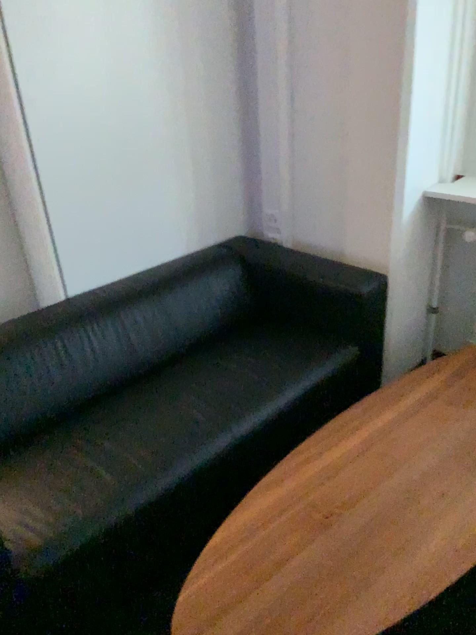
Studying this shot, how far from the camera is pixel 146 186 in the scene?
2203 mm

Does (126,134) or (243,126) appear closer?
(126,134)

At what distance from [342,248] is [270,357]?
0.69 metres

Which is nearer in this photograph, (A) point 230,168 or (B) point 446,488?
(B) point 446,488

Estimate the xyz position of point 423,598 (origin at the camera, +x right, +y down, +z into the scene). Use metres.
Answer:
(0.40, 0.62, 1.15)

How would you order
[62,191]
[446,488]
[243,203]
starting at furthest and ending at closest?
1. [243,203]
2. [62,191]
3. [446,488]

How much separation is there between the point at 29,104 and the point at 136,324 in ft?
2.78

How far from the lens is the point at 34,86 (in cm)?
178

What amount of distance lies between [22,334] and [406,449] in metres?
1.31

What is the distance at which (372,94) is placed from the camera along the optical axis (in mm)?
2016

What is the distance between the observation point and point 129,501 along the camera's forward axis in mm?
1446

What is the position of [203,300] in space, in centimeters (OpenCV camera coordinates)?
(-14, -4, 224)

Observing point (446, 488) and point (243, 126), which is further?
point (243, 126)

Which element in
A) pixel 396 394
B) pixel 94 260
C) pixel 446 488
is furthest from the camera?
pixel 94 260

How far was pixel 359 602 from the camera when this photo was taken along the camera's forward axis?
1.15 metres

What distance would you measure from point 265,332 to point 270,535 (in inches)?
41.2

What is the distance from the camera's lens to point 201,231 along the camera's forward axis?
249 centimetres

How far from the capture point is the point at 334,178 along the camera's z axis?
7.59 ft

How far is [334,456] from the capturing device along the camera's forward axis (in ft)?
5.14

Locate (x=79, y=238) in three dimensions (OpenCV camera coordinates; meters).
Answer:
(-0.61, -0.28, 2.07)

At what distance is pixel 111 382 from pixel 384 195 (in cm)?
129

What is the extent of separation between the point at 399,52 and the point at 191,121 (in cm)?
87

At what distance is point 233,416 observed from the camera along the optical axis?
1.74 metres
